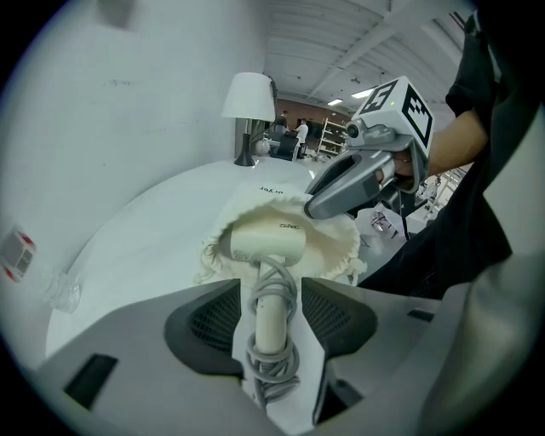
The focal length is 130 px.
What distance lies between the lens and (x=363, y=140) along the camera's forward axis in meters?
0.13

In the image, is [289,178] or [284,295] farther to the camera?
[289,178]

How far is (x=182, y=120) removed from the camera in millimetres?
361

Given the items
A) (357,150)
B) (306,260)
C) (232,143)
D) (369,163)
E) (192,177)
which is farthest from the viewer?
(232,143)

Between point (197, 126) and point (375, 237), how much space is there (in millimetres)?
2286

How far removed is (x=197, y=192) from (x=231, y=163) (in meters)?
0.29

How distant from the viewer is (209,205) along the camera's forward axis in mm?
292

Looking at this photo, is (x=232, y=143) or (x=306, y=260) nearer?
(x=306, y=260)

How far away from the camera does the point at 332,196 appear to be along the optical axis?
0.393ft

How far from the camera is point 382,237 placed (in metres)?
1.63

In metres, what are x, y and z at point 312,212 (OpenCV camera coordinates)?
(0.042, -0.006, 0.134)

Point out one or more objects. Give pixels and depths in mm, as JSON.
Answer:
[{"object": "cream hair dryer", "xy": [266, 241], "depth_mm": 151}]

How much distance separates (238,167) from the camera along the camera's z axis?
1.683ft

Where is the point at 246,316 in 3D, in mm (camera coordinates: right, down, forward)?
(-34, 125, 138)

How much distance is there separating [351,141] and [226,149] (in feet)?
3.01

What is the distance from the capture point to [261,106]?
0.35 m

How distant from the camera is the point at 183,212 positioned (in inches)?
10.17

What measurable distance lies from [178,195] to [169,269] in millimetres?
222
